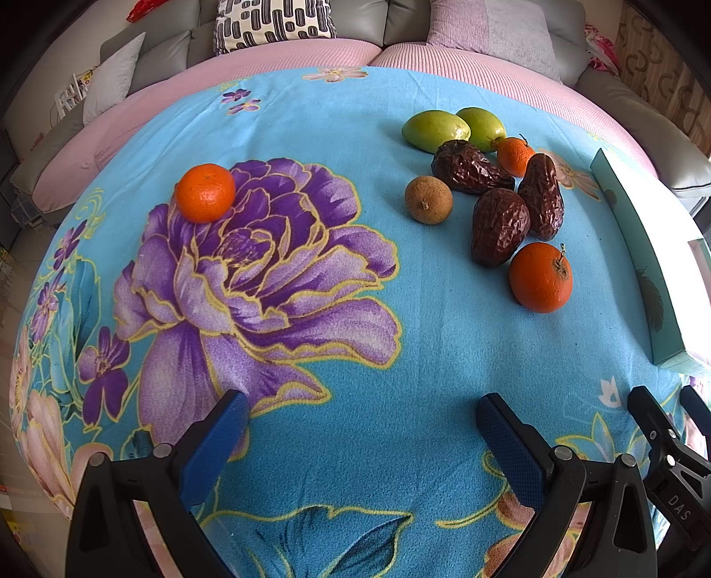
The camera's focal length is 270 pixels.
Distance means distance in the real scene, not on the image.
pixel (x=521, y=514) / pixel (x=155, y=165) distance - 0.364m
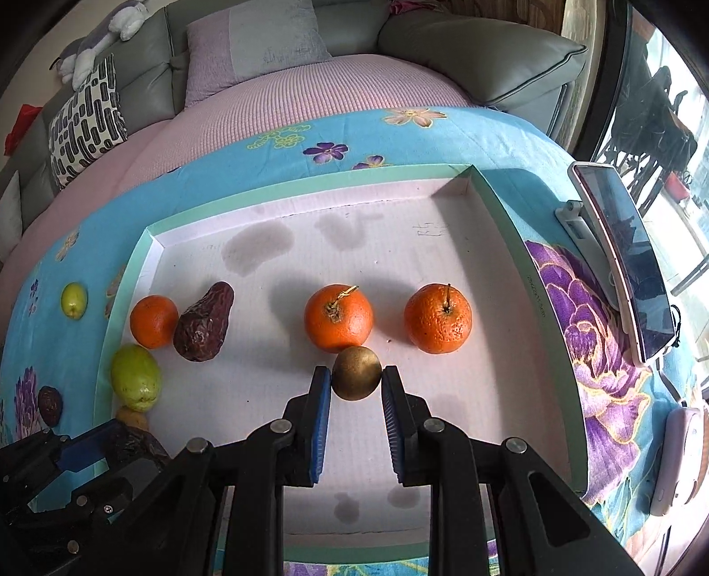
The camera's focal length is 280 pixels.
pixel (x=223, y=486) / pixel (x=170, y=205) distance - 0.305m
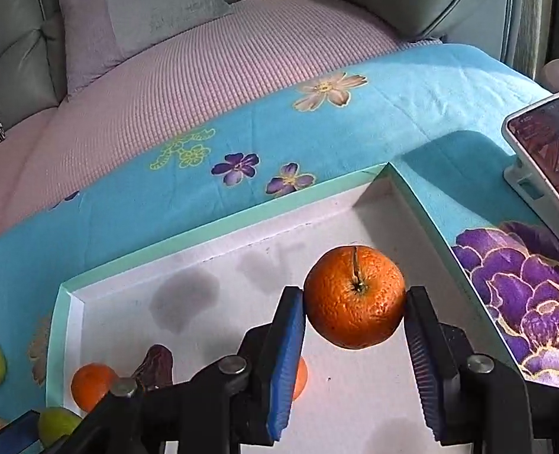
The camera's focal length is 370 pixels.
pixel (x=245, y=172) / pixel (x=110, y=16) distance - 0.594m
